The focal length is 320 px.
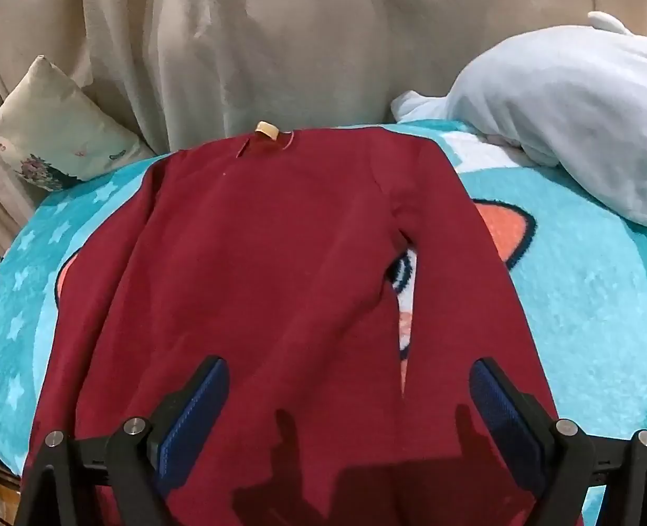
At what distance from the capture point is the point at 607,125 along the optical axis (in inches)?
6.98

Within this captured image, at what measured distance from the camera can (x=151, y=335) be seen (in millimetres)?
231

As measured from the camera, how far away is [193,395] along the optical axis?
8.6 cm

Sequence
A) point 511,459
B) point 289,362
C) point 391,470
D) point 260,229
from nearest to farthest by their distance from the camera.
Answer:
point 511,459 → point 391,470 → point 289,362 → point 260,229

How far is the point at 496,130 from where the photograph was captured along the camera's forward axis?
0.29m

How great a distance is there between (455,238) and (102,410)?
0.30 meters

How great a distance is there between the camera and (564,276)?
7.79 inches

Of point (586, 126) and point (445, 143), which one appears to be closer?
point (586, 126)

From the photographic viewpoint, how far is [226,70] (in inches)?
14.99

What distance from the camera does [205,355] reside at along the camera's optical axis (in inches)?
8.31

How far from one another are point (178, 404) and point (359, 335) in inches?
5.51

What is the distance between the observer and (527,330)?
0.17 meters

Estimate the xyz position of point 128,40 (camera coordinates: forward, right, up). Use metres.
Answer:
(0.323, -0.294, 0.322)

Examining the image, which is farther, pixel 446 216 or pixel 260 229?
pixel 260 229

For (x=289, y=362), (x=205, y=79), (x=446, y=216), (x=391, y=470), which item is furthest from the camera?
(x=205, y=79)

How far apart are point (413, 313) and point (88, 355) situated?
27.9cm

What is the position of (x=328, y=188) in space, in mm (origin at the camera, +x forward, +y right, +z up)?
(296, 4, 69)

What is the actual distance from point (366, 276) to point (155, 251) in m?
0.21

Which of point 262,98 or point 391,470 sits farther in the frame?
point 262,98

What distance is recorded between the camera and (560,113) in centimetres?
21.1

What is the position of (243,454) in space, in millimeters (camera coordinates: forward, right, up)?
(161, -49, -111)

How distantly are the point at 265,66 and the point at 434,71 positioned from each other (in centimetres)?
22.9

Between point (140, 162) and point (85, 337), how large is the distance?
0.35m
